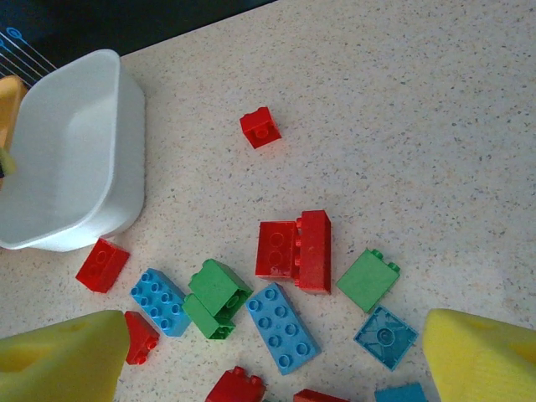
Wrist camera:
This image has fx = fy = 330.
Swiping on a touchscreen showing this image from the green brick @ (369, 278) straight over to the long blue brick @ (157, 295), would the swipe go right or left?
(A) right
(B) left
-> (B) left
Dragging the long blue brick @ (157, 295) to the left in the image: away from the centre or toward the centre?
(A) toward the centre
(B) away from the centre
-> (B) away from the centre
